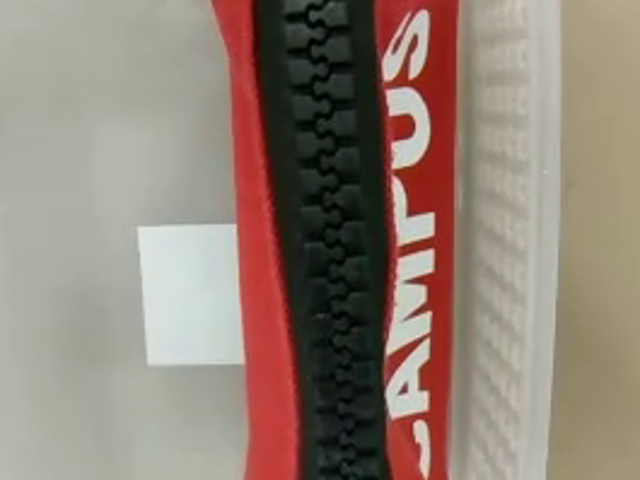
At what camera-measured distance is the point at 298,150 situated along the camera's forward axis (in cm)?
19.2

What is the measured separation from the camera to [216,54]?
287 millimetres

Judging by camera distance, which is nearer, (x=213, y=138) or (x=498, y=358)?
(x=498, y=358)

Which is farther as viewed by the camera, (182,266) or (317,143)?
(182,266)

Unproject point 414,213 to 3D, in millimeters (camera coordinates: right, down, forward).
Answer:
(25, -7, 237)

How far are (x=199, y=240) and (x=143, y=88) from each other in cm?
5.5

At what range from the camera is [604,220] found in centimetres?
30.0

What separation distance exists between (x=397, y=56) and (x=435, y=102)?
2.3 cm

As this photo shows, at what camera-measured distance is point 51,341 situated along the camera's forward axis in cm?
30.4

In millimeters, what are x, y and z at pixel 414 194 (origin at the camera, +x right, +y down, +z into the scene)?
(25, -13, 235)

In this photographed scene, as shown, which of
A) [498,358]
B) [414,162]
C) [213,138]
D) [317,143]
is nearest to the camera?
[317,143]

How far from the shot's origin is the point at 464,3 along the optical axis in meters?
0.28

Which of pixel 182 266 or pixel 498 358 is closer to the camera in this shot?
pixel 498 358

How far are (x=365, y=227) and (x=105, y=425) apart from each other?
0.528 feet

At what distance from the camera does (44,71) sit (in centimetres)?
28.8

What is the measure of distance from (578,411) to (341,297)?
0.509 ft

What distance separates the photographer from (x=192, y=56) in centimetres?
28.7

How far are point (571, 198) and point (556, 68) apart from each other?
0.306ft

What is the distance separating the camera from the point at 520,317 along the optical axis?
240 mm

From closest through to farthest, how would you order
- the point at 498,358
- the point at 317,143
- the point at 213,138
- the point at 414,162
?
the point at 317,143
the point at 414,162
the point at 498,358
the point at 213,138

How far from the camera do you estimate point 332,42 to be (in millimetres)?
192

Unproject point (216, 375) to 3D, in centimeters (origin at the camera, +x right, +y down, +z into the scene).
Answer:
(-3.7, 4.8, 30.7)

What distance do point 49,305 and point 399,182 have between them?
14.3 cm
